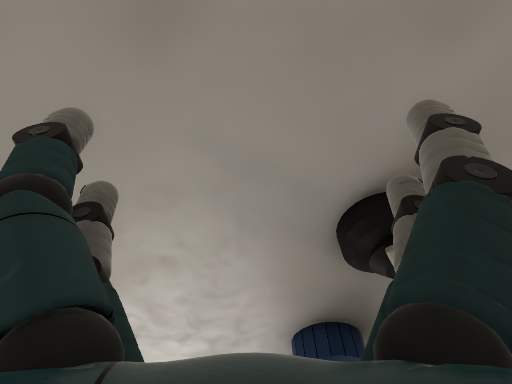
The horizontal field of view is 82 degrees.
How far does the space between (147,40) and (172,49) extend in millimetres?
13

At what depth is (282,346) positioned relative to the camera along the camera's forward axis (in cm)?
34.9

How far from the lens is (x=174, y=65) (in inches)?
6.28

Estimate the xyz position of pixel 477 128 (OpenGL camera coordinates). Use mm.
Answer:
(72, 21, -96)

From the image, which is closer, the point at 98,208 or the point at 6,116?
the point at 98,208

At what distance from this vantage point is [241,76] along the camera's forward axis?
163 millimetres

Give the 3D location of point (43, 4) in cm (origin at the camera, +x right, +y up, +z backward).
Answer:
(-10.3, 9.1, -14.2)

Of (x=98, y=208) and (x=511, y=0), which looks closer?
(x=98, y=208)

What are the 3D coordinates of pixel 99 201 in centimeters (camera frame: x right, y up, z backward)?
(-6.9, -0.4, -13.1)

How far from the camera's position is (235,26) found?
0.15 meters

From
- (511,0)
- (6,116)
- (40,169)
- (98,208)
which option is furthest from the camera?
(6,116)

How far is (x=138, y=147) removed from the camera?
0.619ft

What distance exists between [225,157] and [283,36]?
79 mm

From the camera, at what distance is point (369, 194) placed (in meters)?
0.21

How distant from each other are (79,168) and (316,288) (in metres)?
0.23

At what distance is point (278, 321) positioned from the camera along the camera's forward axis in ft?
1.04

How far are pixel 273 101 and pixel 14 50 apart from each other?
0.458 ft

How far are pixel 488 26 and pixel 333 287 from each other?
0.22m

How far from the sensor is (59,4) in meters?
0.14

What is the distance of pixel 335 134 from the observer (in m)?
0.18

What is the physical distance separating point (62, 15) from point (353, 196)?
20.2 cm

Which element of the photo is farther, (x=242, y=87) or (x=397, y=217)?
(x=242, y=87)

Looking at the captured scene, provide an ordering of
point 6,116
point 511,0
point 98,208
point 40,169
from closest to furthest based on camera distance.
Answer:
point 40,169, point 98,208, point 511,0, point 6,116
